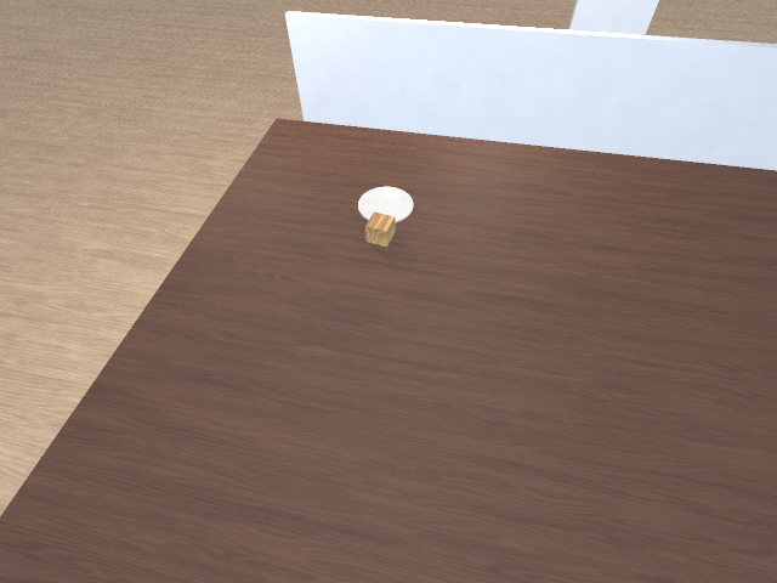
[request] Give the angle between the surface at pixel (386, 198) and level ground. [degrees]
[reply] 0
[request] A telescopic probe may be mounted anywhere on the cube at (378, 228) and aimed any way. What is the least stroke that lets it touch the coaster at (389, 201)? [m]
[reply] 0.011
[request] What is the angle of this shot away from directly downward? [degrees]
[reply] 39
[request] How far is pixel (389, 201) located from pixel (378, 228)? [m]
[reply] 0.118
